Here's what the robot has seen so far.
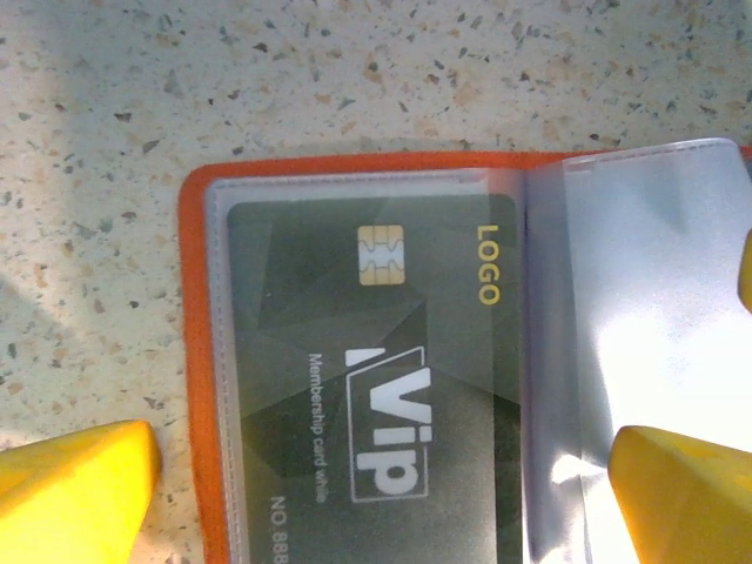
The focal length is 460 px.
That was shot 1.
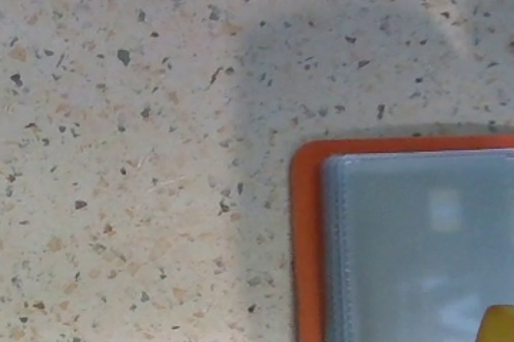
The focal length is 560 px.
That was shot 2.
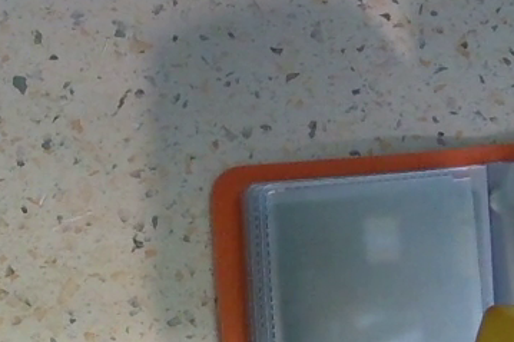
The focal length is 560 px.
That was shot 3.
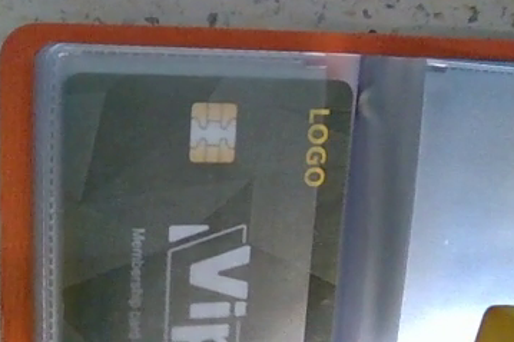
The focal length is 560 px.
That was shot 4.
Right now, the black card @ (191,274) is 2 centimetres from the gripper tips.
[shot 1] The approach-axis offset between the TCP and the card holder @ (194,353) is 1 centimetre.
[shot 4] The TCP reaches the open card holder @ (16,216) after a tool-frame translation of 4 centimetres left, 1 centimetre up and 2 centimetres forward.
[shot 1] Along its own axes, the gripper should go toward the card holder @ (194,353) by 4 centimetres left and 2 centimetres up.
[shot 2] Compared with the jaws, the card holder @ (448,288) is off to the right.
